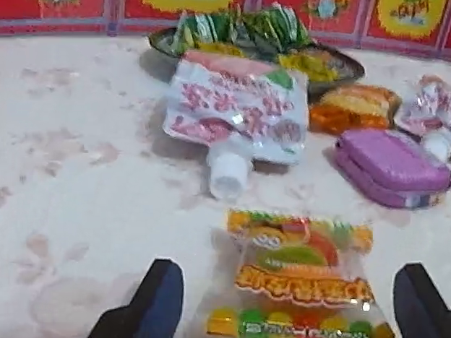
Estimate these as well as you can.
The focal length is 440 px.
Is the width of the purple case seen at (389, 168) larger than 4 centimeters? yes
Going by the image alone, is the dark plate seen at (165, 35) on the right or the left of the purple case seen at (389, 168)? left
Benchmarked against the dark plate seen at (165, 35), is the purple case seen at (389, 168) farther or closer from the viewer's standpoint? closer
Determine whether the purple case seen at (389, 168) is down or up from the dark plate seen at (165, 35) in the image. down
